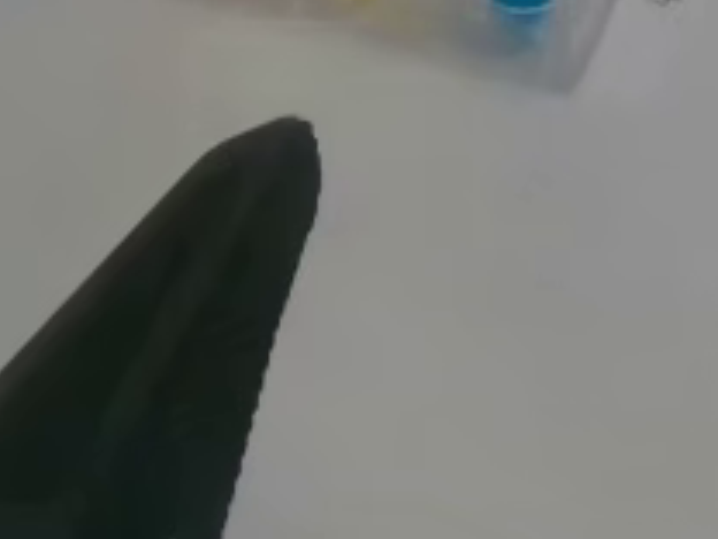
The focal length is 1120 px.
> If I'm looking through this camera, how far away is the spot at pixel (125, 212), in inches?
18 inches.
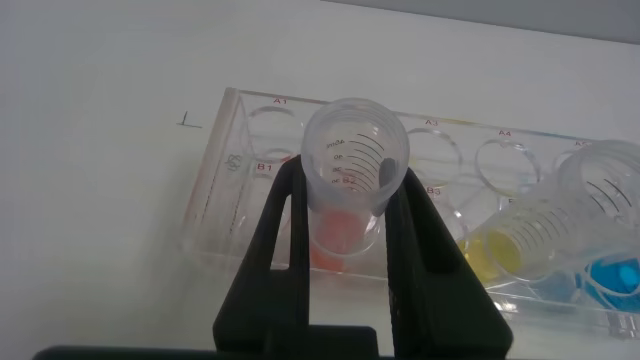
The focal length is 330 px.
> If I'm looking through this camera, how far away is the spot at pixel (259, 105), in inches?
10 inches.
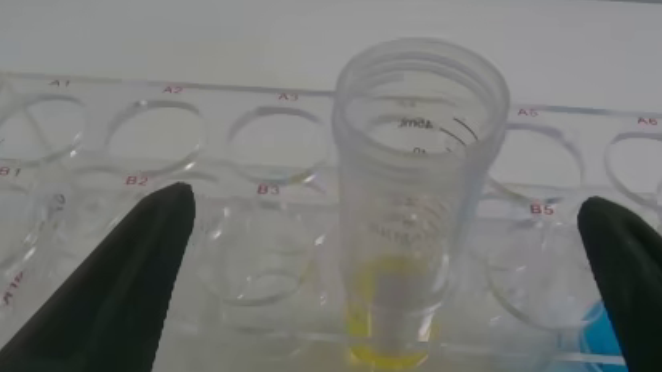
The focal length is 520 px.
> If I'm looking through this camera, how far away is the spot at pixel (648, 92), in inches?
11 inches.
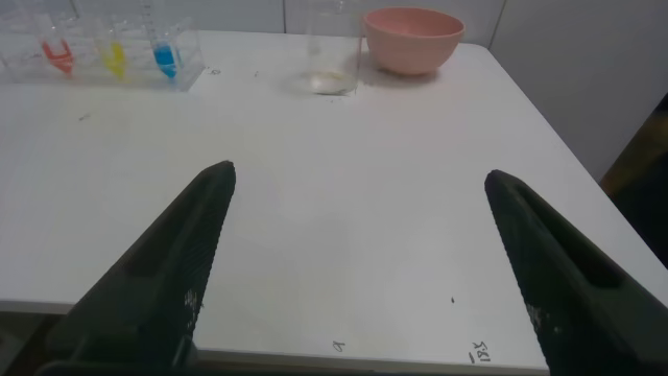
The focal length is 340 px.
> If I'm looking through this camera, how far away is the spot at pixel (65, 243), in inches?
11 inches.
